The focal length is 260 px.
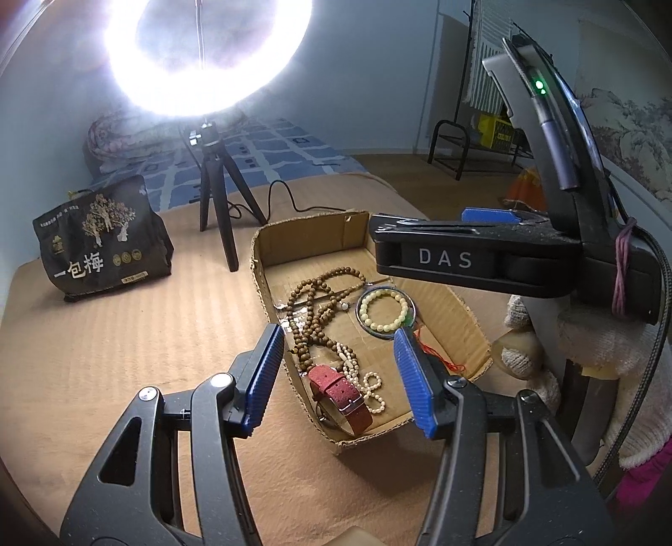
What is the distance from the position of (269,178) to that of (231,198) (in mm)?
134

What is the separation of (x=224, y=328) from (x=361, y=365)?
0.16 metres

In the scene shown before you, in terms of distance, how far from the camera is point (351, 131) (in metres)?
1.68

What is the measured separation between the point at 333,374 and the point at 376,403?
6.8 cm

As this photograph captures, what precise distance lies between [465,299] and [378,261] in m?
0.28

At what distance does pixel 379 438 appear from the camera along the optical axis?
0.624ft

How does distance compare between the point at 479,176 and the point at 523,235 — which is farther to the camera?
the point at 479,176

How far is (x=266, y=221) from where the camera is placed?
1.417 ft

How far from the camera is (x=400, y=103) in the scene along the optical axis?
5.424 feet

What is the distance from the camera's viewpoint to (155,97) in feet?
0.67

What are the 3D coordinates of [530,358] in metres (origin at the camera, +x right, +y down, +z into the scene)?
(0.095, 0.047, 0.095)

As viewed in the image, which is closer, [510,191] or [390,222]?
[390,222]

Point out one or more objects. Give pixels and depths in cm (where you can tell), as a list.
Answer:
- red-strap watch (338, 397): 16.2 cm
- brown bead necklace (313, 311)
- shallow cardboard box (462, 319): 23.5 cm
- dark snack bag (101, 244)
- black tripod (214, 193): 31.0 cm
- white pearl strand (366, 384)

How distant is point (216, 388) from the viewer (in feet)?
0.23

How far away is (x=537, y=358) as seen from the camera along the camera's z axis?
0.09 m

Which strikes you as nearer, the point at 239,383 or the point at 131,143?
the point at 239,383

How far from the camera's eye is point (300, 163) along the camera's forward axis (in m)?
0.70

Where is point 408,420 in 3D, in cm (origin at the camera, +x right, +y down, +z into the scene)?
(4.9, 10.6, 14.8)
